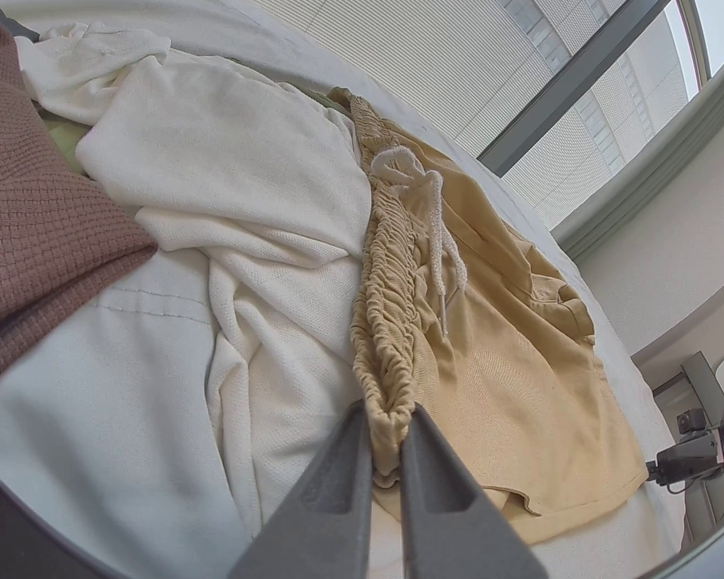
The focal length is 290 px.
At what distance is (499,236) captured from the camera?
22.7 centimetres

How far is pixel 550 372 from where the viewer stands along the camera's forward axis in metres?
0.23

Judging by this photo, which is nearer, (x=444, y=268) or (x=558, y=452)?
(x=444, y=268)

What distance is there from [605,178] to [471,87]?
110.9 cm

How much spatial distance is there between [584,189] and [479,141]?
81.3cm

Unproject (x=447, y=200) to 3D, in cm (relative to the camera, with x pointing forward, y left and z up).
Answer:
(21.8, -6.9, 7.1)

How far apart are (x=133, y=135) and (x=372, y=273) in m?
0.11

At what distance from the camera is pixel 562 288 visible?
0.29 meters

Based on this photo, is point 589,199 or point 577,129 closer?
point 577,129

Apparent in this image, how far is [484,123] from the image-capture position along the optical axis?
115.6 cm

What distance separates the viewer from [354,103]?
0.20 m

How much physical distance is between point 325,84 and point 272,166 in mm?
325

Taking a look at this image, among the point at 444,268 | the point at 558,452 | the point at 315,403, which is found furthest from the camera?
the point at 558,452

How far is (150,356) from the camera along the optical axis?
0.203ft

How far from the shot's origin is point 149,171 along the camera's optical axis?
0.08 meters

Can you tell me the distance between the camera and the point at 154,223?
0.07 meters

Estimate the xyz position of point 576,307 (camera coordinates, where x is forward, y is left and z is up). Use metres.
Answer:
(0.276, -0.240, -0.027)

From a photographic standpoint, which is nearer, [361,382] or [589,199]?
[361,382]

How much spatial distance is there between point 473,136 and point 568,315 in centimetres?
124.4

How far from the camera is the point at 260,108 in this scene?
0.394 feet

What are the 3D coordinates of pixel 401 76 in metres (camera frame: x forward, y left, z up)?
(0.941, -0.149, 0.834)

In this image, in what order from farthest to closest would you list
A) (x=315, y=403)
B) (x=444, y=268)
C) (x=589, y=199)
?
(x=589, y=199) > (x=444, y=268) > (x=315, y=403)

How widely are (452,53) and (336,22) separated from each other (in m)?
0.49
